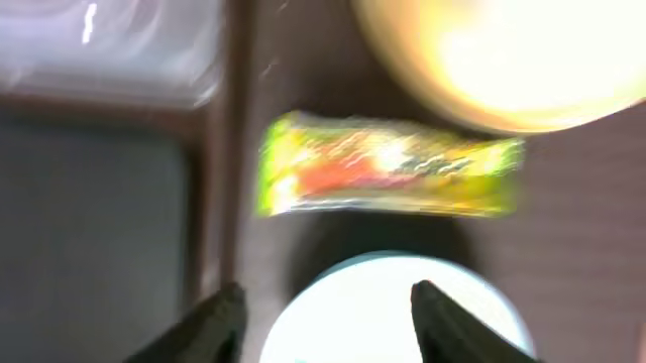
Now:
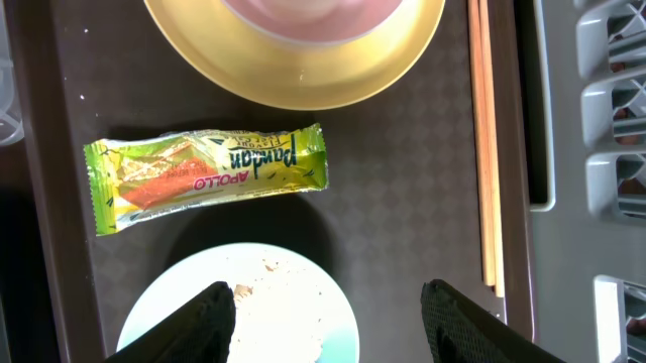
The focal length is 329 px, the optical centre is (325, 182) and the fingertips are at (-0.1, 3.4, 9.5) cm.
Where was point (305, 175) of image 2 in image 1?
[485, 195]
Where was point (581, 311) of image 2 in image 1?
out of view
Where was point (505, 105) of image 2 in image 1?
out of view
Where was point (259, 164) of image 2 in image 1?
[432, 174]
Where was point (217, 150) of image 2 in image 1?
[390, 151]
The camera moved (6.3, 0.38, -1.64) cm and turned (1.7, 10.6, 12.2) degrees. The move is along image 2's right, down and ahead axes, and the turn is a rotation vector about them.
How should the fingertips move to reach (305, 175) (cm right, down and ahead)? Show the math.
In image 1: (485, 195)
Lens distortion: small
With the camera's turn undone = (485, 195) rotated by (-1.7, -10.6, -12.2) degrees = (416, 178)
Parallax in x = 416 - 305 = 111 px
Pixels from centre = 416 - 325 = 91 px
Depth = (focal length * move right - pixels from centre * move ahead) / parallax = (329 * 6.3 - 91 * (-1.64)) / 111 = (2072.7 - (-149.24)) / 111 = 2221.94 / 111 = 20.0 cm
Right of the camera = (x - centre x) * depth / focal length = (305 - 325) * 20.0 / 329 = -1.2 cm
Down from the camera = (y - centre y) * depth / focal length = (175 - 182) * 20.0 / 329 = -0.4 cm
Offset = (right, down, depth) - fingertips = (-1.2, -0.4, 20.0) - (-0.1, 3.4, 9.5) = (-1.1, -3.8, 10.5) cm
Between the fingers? no
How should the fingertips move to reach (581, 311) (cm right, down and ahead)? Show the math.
In image 1: out of view, so can't triangulate
Estimated depth ~ 20.2 cm
Right of the camera ~ 16.0 cm
Down from the camera ~ 8.0 cm
Offset = (right, down, depth) - fingertips = (16.0, 8.0, 20.2) - (-0.1, 3.4, 9.5) = (16.1, 4.6, 10.7) cm
Between the fingers? no
